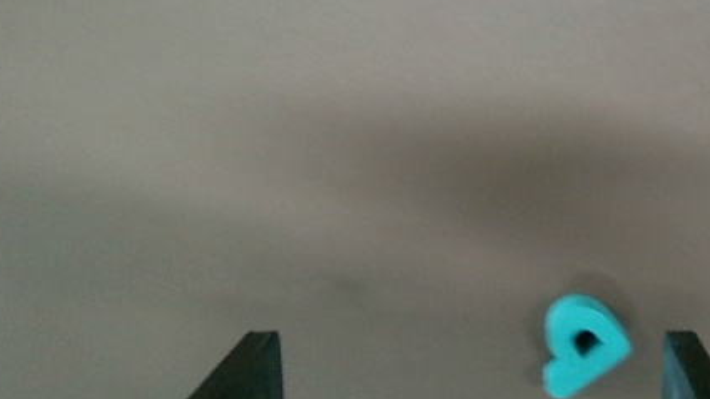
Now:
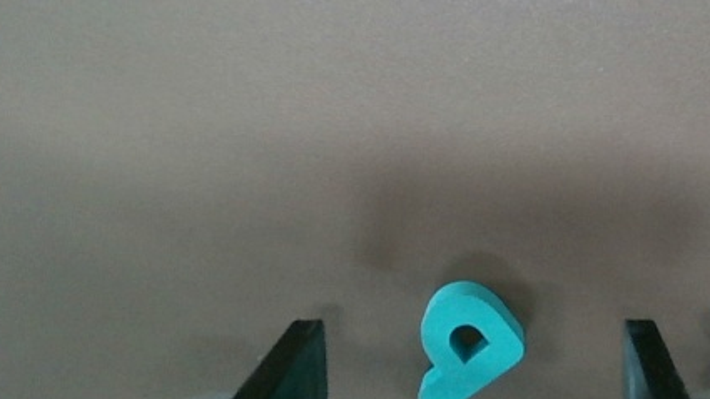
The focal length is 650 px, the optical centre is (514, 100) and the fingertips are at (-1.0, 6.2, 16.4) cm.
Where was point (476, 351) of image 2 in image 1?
[591, 349]
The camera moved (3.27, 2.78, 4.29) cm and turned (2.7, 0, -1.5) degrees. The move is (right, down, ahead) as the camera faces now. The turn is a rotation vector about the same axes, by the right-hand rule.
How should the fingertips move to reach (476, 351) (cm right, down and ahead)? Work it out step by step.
Match in image 1: (591, 349)
Lens distortion: small
Corrected for the turn = (591, 349) rotated by (-2.7, 0, 1.5) degrees = (585, 387)
Shift in x = 585 − 476 = 109 px
Pixels from centre = 585 − 514 = 71 px
Depth = (focal length × move right − pixels from centre × move ahead) ÷ shift = (650 × 3.27 − 71 × 4.29) ÷ 109 = (2125.5 − 304.59) ÷ 109 = 1820.91 ÷ 109 = 16.7 cm
Right of the camera = (x − centre x) × depth ÷ focal length = (476 − 514) × 16.7 ÷ 650 = -1.0 cm
Down from the camera = (y − centre y) × depth ÷ focal length = (351 − 100) × 16.7 ÷ 650 = 6.4 cm
From the fingertips = (right, down, depth) − fingertips = (-1.0, 6.4, 16.7) − (-1.0, 6.2, 16.4) = (0.0, 0.2, 0.3) cm
Between the fingers? yes
